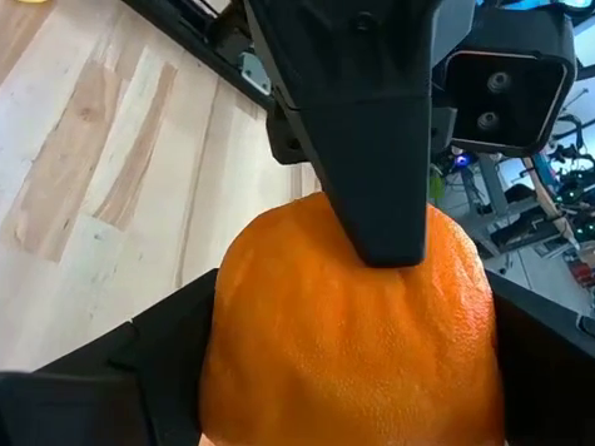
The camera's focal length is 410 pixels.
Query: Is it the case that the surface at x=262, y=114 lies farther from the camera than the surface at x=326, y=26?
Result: yes
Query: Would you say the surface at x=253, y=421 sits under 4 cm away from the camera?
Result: no
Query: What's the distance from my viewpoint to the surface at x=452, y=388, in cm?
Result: around 6.9 cm
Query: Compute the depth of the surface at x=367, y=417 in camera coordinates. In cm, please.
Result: around 6.7 cm
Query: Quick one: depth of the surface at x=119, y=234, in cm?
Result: around 35.6 cm
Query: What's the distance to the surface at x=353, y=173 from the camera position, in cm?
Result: around 7.9 cm
